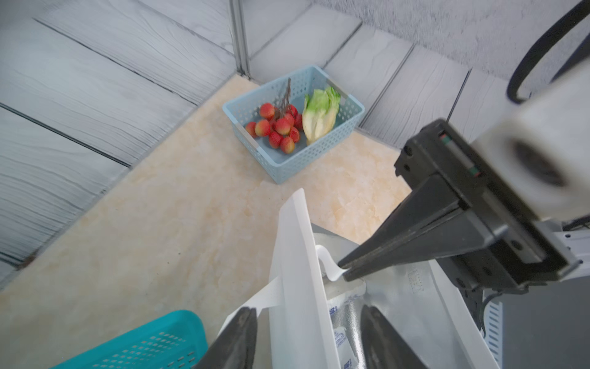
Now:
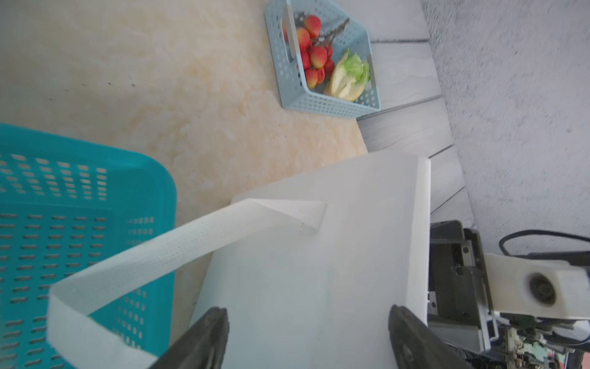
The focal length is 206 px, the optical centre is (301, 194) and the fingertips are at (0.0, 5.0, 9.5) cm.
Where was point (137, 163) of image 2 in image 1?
[172, 320]
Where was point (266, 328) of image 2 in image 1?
out of view
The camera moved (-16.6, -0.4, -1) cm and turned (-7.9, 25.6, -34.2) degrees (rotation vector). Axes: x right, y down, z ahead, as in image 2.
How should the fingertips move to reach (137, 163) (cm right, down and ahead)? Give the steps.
Same point in image 1: (172, 320)
Lens distortion: small
Without the rotation = (172, 320) rotated by (7.9, -25.6, 34.2) degrees = (-92, 170)
Shift in x = -92 - 137 = -229 px
Pixels from centre = -92 - 301 = -393 px
Depth = (focal length · move right - pixels from centre · move ahead) / shift = (206 · (-16.6) - (-393) · (-1)) / (-229) = (-3419.6 - 393) / (-229) = -3812.6 / (-229) = 16.6 cm
Right of the camera = (x - centre x) · depth / focal length = (137 - 301) · 16.6 / 206 = -13.2 cm
Down from the camera = (y - centre y) · depth / focal length = (163 - 194) · 16.6 / 206 = -2.5 cm
Offset = (right, down, depth) - fingertips = (-13.2, -2.5, 16.6) - (0.0, 5.0, 9.5) = (-13.2, -7.5, 7.1) cm
Would the fingertips close on that exact spot? no
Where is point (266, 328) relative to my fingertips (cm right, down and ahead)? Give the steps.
Same point in image 1: out of view, so can't triangulate
Depth ≈ 15.4 cm
Right of the camera ≈ -2.6 cm
Down from the camera ≈ 9.3 cm
Offset = (right, down, depth) - fingertips = (-2.6, 9.3, 15.4) - (0.0, 5.0, 9.5) = (-2.6, 4.3, 5.9) cm
Would the fingertips close on that exact spot? no
